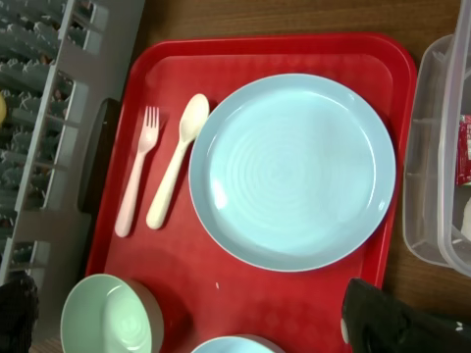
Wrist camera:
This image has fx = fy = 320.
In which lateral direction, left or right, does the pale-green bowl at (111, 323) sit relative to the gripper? Should be left.
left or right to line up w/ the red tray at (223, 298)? I'd say right.
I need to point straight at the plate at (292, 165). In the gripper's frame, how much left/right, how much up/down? Move the gripper 9.6cm to the right and 4.5cm down.
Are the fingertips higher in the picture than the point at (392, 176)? No.
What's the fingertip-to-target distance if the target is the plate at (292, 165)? Approximately 23.3cm.
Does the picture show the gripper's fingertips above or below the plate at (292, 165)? The gripper's fingertips appear below the plate at (292, 165) in the picture.
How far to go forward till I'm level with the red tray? 16.8cm from the fingertips.
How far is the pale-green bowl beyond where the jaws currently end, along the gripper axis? Roughly 19.0cm ahead of the tips.
